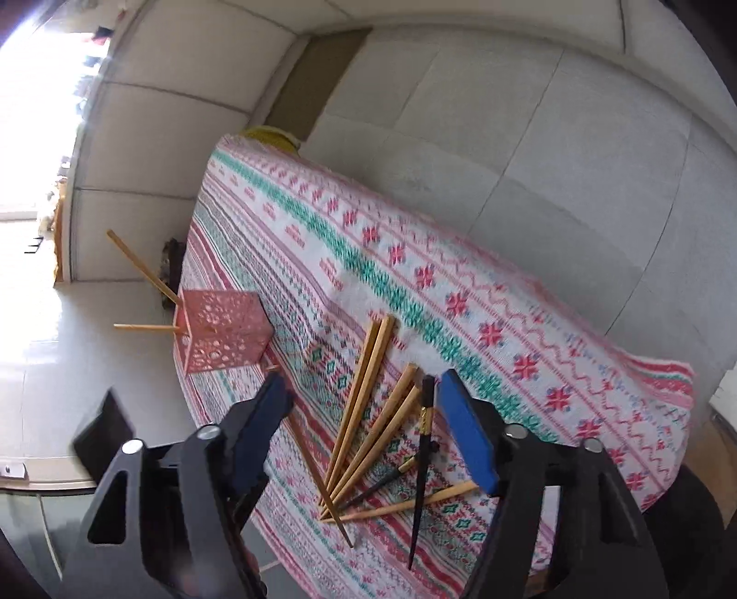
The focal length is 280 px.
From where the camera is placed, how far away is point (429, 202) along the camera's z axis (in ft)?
1.68

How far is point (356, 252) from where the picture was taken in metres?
0.21

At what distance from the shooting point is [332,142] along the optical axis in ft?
2.25

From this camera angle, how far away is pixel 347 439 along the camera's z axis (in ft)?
0.73

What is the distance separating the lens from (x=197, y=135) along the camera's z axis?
0.78 m

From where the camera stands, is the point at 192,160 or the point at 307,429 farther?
the point at 192,160

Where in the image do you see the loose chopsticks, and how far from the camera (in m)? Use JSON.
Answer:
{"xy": [384, 419], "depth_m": 0.199}

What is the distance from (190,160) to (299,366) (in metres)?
1.01

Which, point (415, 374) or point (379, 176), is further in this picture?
point (379, 176)

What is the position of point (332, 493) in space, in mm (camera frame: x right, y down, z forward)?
(-31, 189, 238)

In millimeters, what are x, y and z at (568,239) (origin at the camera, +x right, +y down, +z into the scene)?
(319, -100, 349)

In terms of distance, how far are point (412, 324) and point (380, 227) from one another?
2.92 inches

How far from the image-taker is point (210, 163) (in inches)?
18.19

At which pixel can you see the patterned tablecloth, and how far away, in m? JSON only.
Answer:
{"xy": [461, 286], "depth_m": 0.164}

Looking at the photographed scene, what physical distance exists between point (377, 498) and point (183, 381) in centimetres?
60.4

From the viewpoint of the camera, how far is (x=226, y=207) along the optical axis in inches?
15.63

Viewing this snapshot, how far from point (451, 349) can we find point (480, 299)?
0.04 meters

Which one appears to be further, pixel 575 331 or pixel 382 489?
pixel 382 489

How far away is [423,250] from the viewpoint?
0.18 metres
